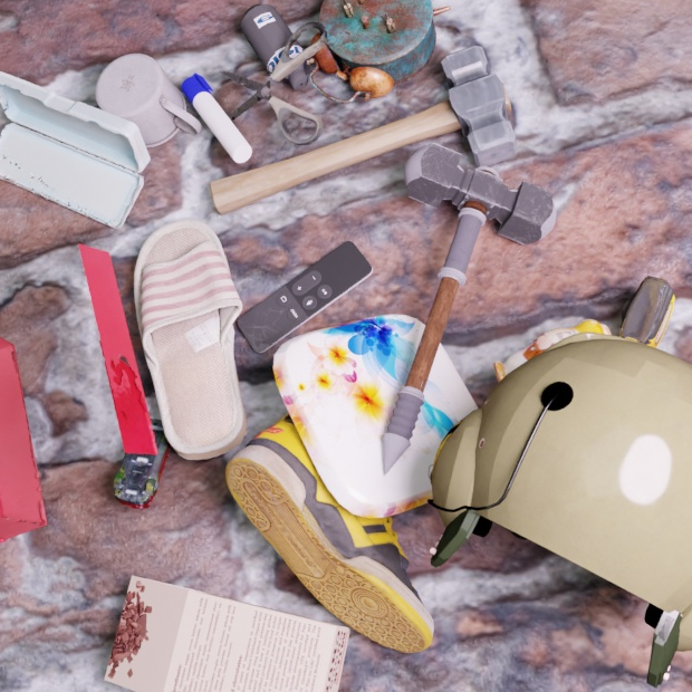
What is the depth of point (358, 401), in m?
0.92
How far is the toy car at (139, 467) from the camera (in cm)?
100.8
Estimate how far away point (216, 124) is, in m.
1.10
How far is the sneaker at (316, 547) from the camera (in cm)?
92.7
